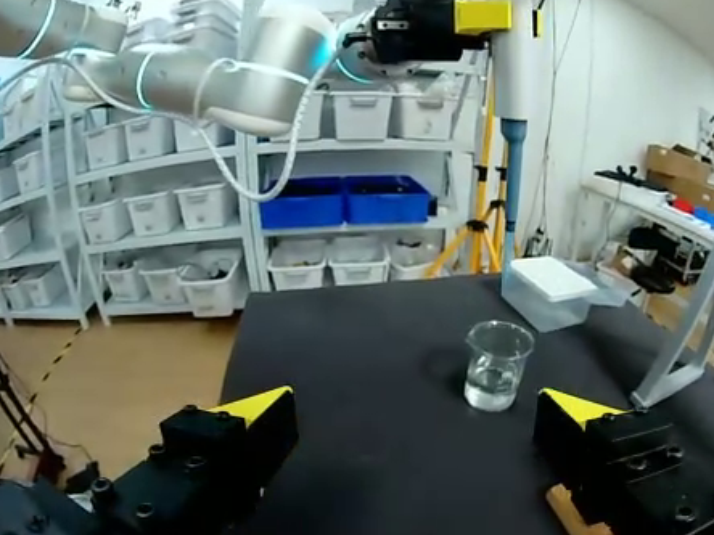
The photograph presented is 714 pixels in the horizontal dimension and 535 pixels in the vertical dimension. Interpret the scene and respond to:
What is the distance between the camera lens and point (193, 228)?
169.9 centimetres

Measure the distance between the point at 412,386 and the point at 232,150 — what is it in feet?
4.95

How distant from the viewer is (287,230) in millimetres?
1672

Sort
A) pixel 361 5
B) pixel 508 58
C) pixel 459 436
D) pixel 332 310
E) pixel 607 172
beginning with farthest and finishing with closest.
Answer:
pixel 607 172 → pixel 361 5 → pixel 332 310 → pixel 459 436 → pixel 508 58

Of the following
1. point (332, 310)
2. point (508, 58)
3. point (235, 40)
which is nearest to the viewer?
point (508, 58)

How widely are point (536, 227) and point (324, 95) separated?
6.293 ft

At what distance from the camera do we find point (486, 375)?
30.2cm

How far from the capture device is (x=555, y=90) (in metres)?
2.00

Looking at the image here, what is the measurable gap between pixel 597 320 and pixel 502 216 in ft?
5.00

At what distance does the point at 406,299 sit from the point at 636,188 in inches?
78.76

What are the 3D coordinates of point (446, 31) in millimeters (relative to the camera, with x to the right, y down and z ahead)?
(63, -193, 220)

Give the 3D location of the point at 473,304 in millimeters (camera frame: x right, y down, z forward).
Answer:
(188, 60, 526)

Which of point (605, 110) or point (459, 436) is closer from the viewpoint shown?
point (459, 436)

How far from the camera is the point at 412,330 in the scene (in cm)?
47.2

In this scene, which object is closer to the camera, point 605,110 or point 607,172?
point 607,172

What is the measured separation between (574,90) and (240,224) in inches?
101.65

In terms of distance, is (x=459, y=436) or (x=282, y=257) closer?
(x=459, y=436)

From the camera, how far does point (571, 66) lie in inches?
75.41

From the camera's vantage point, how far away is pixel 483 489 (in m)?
0.23

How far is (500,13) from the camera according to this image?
15.6cm

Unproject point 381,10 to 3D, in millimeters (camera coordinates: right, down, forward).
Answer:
(10, -232, 243)

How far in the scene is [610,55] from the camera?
1.86m

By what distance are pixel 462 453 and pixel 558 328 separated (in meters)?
0.28
